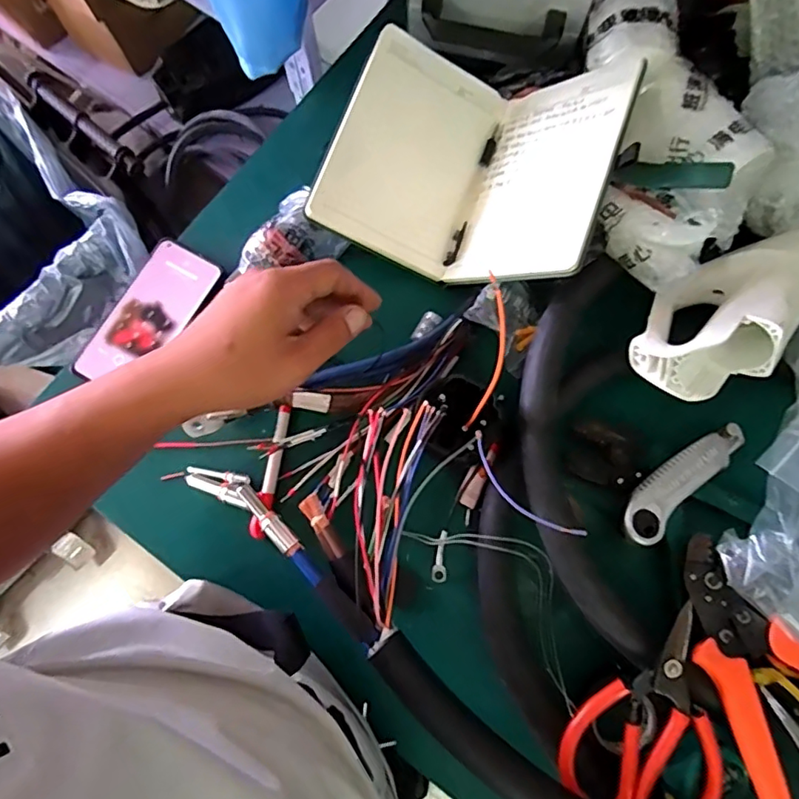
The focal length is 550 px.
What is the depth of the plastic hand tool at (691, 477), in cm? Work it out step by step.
Edge pixels: (733, 422), (628, 538)
Physical size across the line of sight: about 13.5 cm
Size in pixels = sqrt((733 - 628)^2 + (538 - 422)^2) = 156 px
Distance = focal length * physical size / size in pixels = 550 * 13.5 / 156 = 47.6 cm
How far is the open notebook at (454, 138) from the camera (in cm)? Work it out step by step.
Edge pixels: (347, 107), (603, 191)
Physical size across the line of sight: about 24.8 cm
Size in pixels = sqrt((603 - 347)^2 + (191 - 107)^2) = 269 px
Distance = focal length * physical size / size in pixels = 550 * 24.8 / 269 = 50.7 cm
